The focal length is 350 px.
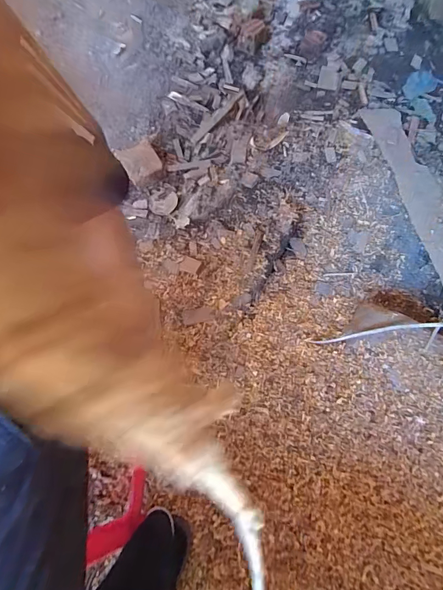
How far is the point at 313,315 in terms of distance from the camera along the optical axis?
89.9 cm

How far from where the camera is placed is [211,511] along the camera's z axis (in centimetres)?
80.2

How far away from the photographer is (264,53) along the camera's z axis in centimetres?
118.5

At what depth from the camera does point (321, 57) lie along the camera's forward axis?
1.132m

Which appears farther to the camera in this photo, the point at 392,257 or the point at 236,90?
the point at 236,90

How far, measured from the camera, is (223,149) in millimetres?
1079

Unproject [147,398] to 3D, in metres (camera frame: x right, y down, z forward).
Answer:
(-0.162, 0.228, 0.860)

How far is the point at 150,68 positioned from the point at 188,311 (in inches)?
33.58

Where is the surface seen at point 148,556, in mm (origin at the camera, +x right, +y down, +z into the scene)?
(-118, 438, 673)

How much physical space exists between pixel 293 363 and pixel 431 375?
299 millimetres

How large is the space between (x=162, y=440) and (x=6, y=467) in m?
0.528

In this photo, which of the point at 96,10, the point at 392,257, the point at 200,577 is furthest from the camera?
the point at 96,10

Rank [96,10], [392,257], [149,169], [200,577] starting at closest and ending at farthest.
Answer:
[200,577] → [392,257] → [149,169] → [96,10]

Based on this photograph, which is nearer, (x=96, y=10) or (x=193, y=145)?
(x=193, y=145)

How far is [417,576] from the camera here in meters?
0.713

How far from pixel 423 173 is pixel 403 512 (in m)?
0.850

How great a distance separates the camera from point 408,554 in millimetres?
721

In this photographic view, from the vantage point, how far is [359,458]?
762mm

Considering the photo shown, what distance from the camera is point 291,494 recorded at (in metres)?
0.768

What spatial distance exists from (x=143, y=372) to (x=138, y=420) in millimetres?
103

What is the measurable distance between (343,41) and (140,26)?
72.5 centimetres

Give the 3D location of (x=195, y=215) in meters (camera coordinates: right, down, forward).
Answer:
(-0.074, -0.235, 1.024)
